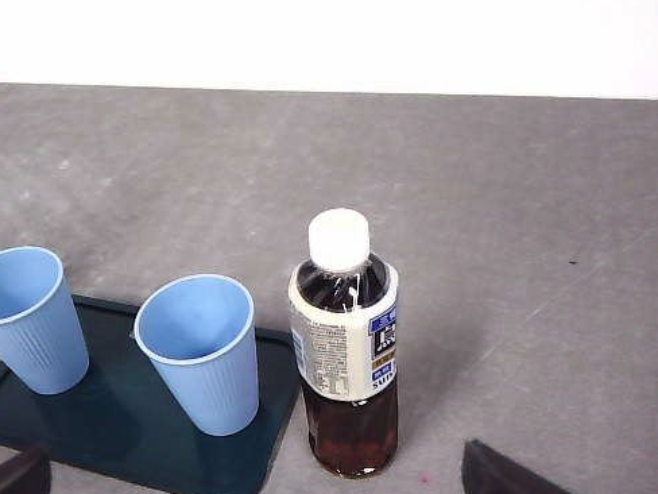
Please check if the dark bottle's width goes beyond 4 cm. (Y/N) Y
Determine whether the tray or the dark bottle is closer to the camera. dark bottle
